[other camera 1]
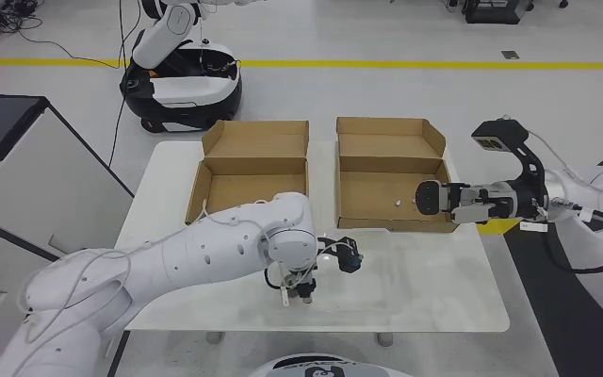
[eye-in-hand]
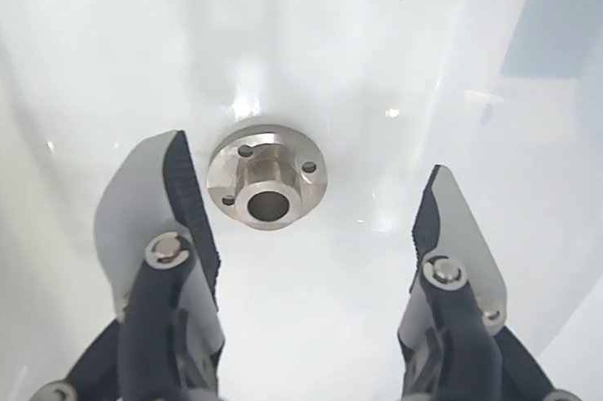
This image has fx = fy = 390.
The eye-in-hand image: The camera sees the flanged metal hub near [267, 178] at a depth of 16.3 centimeters.
